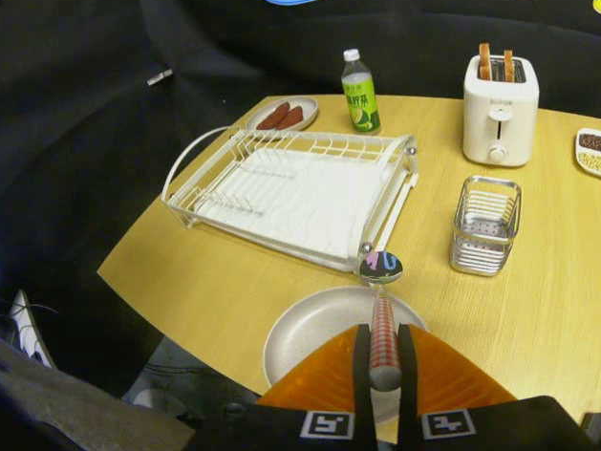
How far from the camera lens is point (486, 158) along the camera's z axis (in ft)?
1.42

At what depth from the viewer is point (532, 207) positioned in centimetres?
36.1

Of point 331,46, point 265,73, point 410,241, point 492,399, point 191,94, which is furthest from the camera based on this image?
point 191,94

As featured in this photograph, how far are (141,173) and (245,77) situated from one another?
0.53 meters

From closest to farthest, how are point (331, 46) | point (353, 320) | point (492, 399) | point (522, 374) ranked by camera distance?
1. point (492, 399)
2. point (522, 374)
3. point (353, 320)
4. point (331, 46)

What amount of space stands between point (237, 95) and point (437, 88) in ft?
2.30

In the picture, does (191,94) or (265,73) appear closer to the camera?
(265,73)

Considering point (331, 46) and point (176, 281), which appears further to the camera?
point (331, 46)

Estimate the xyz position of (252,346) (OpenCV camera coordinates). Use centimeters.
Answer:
(-7.2, 18.1, 38.5)

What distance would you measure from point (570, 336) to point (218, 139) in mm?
918

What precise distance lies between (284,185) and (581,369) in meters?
0.56

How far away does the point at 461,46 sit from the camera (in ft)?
1.82

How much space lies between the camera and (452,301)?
323 millimetres

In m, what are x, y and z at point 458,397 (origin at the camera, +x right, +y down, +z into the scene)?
(0.041, 0.060, 0.071)

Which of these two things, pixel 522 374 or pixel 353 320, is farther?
pixel 353 320

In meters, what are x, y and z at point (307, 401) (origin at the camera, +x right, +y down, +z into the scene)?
(-0.002, 0.060, 0.080)

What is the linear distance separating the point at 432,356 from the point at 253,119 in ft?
2.71

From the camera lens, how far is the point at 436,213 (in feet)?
1.38

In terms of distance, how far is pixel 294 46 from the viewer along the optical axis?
769 millimetres

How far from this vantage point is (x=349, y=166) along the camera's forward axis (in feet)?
1.78

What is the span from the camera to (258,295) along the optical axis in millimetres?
438

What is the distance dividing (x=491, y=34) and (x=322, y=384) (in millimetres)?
805

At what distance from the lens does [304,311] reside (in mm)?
374
